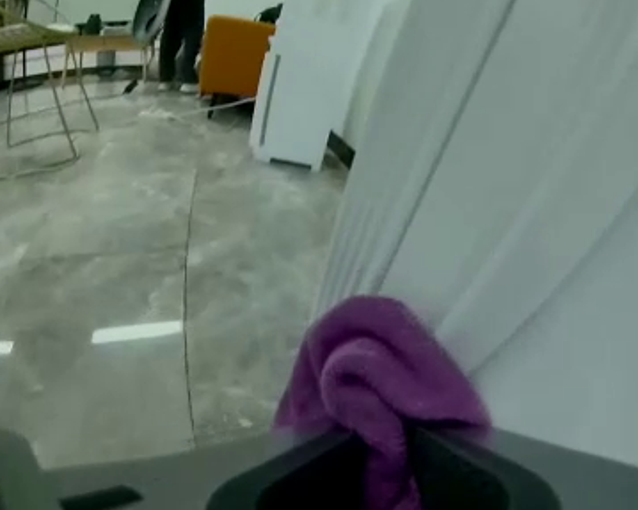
Kindly provide the distance between the spot at (306, 292) and the purple cloth at (372, 361). Answer in centimetres. Leave out the unit.
46.5
Tell me which of the spot at (306, 292) and the spot at (208, 114) is more distant from the lens.
spot at (208, 114)
please estimate depth for the spot at (436, 422)
Answer in centimetres. Leave out the unit.
8.1
Ranking the purple cloth at (372, 361) and the spot at (269, 374) by distance from the camera, which comes out farther?
spot at (269, 374)
Quick one: depth of the spot at (370, 397)? Answer in centimetres. Leave out the unit.
9.1
Of the two, the spot at (525, 462) and the spot at (191, 198), which one is farther back?
spot at (191, 198)
If you stretched a string from the spot at (208, 114) straight to the spot at (525, 462), how long would it be? Answer in centimetres. Leave out the unit.
178.9
